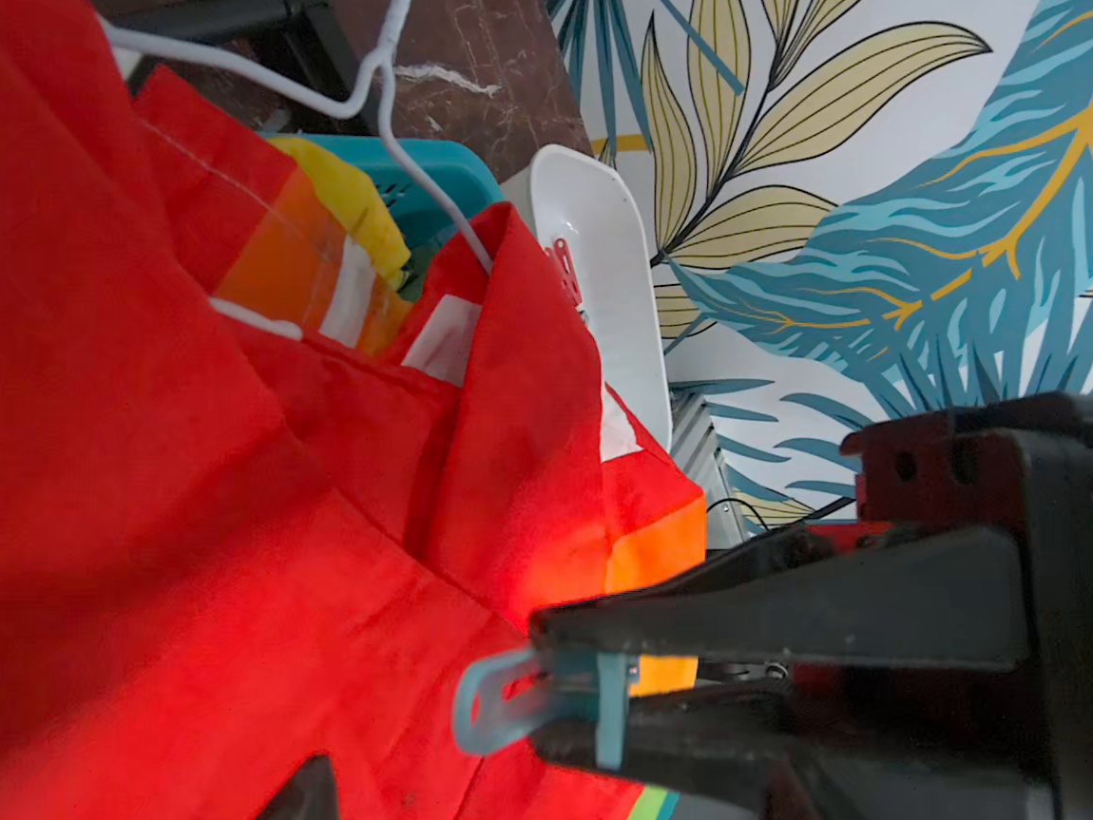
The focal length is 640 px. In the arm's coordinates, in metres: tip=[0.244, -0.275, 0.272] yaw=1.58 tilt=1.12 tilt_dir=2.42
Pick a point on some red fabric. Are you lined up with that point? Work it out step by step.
Red fabric: at (125, 550)
Spot straight below the gripper: (277, 725)
Offset right in the image ≈ -0.038 m
Offset up in the image ≈ 0.031 m
Image right, in the arm's axes = (cos(yaw), sin(yaw)) = (cos(1.58), sin(1.58)) = (-0.009, 1.000)
Image up, in the arm's axes = (-sin(yaw), cos(yaw)) = (-1.000, -0.009)
Move = offset right * image right + offset up * image up = -0.038 * (-0.009, 1.000) + 0.031 * (-1.000, -0.009) = (-0.031, -0.038) m
Target = tip + move = (0.244, -0.275) + (-0.031, -0.038) = (0.213, -0.313) m
Length of the move = sqrt((-0.031)^2 + (-0.038)^2) = 0.049 m
Lined up (within 0.02 m)? 0.049 >= 0.02, so no
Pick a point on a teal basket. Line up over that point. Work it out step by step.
Teal basket: at (461, 174)
Spot straight below the gripper: (277, 725)
Offset right in the image ≈ 0.120 m
Offset up in the image ≈ 0.223 m
Image right, in the arm's axes = (cos(yaw), sin(yaw)) = (cos(1.58), sin(1.58)) = (-0.009, 1.000)
Image up, in the arm's axes = (-sin(yaw), cos(yaw)) = (-1.000, -0.009)
Move = offset right * image right + offset up * image up = 0.120 * (-0.009, 1.000) + 0.223 * (-1.000, -0.009) = (-0.224, 0.118) m
Target = tip + move = (0.244, -0.275) + (-0.224, 0.118) = (0.020, -0.157) m
Length of the move = sqrt((-0.224)^2 + 0.118^2) = 0.253 m
Lined up already (within 0.02 m)? 0.253 >= 0.02, so no
